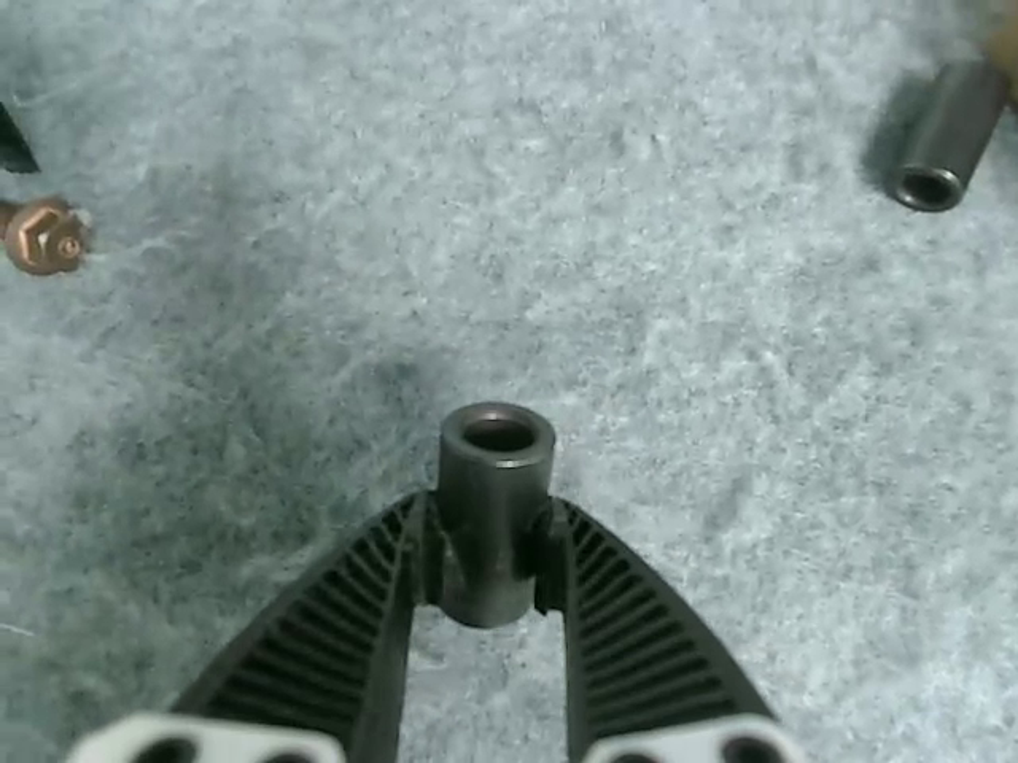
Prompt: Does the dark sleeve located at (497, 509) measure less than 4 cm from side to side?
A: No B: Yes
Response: B

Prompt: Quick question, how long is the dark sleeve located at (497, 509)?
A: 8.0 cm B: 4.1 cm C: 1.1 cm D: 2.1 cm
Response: B

